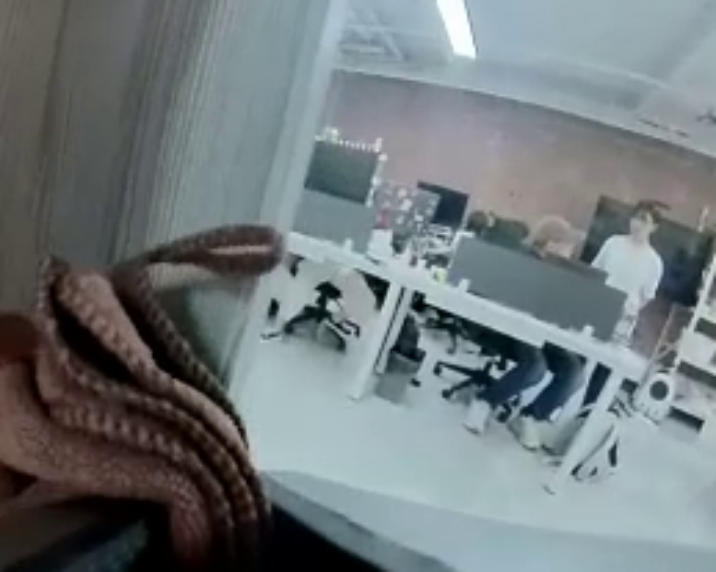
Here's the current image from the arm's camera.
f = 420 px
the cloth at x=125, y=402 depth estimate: 0.08 m.
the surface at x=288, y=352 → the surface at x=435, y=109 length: 2.80 m.
